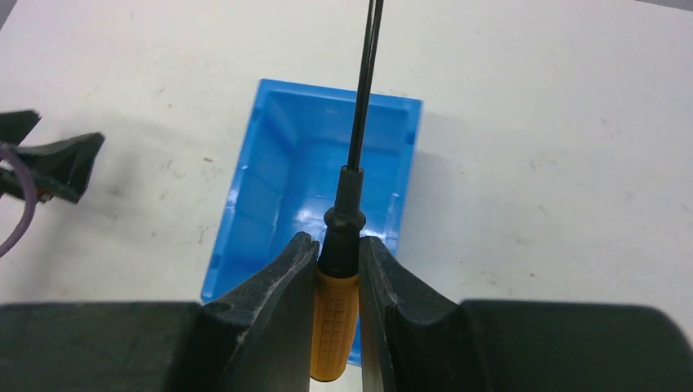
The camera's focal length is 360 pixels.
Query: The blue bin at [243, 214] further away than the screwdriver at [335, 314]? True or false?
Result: True.
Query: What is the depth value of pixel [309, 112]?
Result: ~35.5 centimeters.
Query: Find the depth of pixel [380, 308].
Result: ~7.5 centimeters.
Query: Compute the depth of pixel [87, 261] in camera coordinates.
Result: ~42.7 centimeters.
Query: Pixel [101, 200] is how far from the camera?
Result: ~44.4 centimeters.
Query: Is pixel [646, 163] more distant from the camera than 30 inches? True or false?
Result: False.
